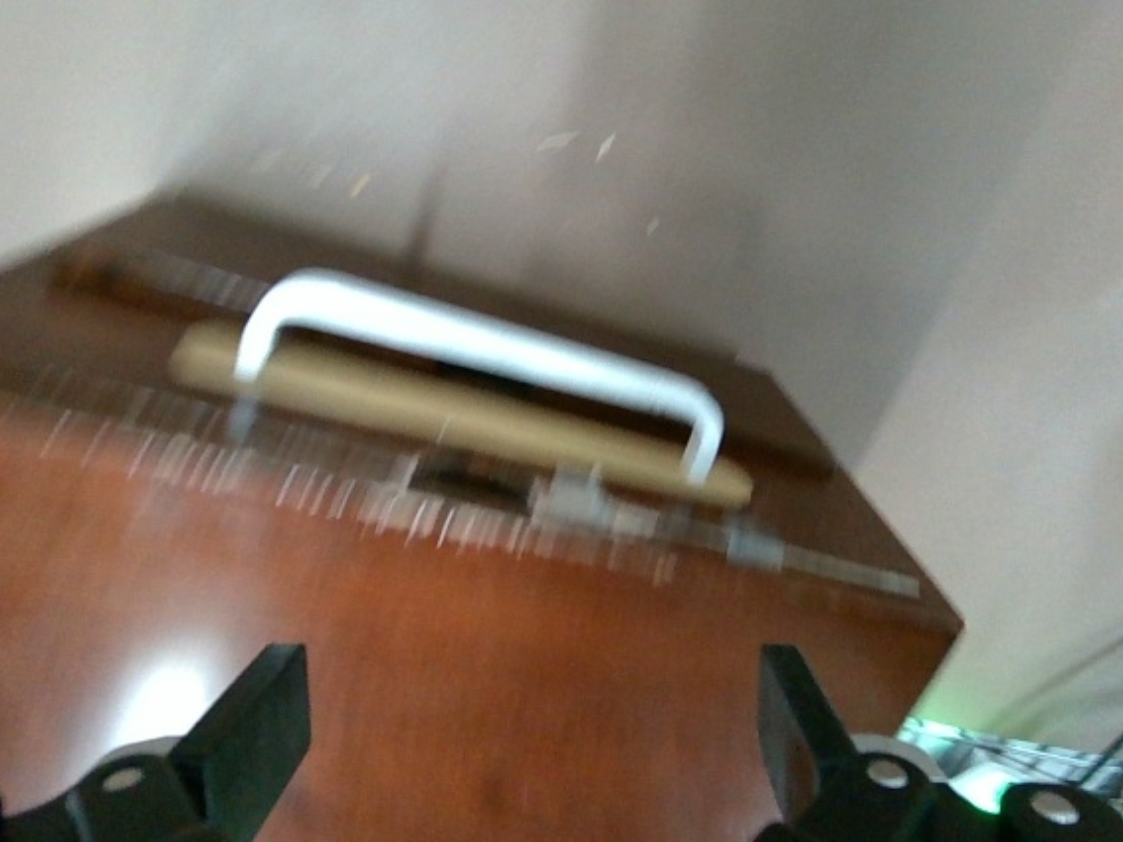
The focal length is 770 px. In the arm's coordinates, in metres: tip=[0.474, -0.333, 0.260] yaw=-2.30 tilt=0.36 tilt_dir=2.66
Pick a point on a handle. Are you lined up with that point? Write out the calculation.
Handle: pixel (327, 302)
Spot straight below the gripper: (521, 432)
Error right in the image ≈ -0.058 m
Error up in the image ≈ 0.046 m
Image right, in the arm's axes = (cos(yaw), sin(yaw)) = (cos(-2.30), sin(-2.30)) = (-0.666, -0.746)
Image up, in the arm's axes = (-sin(yaw), cos(yaw)) = (0.746, -0.666)
Move = error right × image right + error up × image up = -0.058 × (-0.666, -0.746) + 0.046 × (0.746, -0.666) = (0.073, 0.013) m
Goal = tip + move = (0.474, -0.333) + (0.073, 0.013) = (0.547, -0.320) m
Distance to move = √(0.073² + 0.013²) = 0.074 m
Lined up (within 0.02 m)? 0.074 ≥ 0.02, so no
